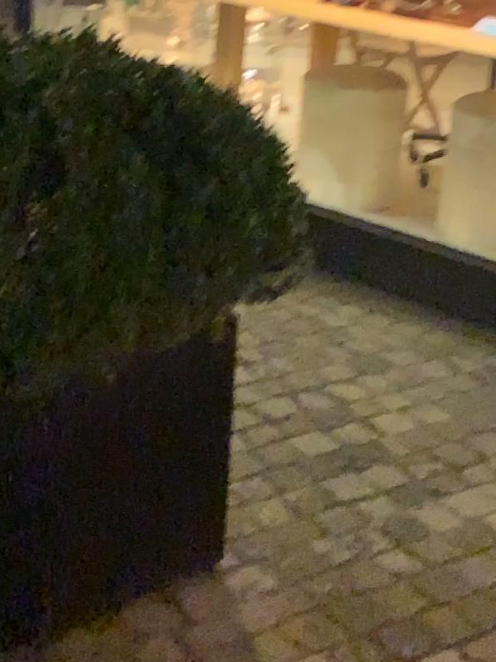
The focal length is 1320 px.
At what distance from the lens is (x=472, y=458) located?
2969 millimetres

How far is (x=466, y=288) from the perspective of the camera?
3788mm

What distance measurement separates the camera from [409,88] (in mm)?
4682

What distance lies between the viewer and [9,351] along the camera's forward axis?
198 cm

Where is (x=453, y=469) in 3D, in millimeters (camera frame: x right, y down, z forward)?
(447, 301, 2910)

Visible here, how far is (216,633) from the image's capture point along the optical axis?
2.32m

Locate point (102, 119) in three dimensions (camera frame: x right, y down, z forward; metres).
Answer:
(-0.22, -0.32, 1.99)

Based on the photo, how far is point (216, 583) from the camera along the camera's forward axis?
8.09 ft

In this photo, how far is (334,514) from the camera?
8.91 feet

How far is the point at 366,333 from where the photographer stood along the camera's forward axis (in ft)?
11.8

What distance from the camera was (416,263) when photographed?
3917 millimetres

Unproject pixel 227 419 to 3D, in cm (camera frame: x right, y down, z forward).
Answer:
(-4, 20, 306)
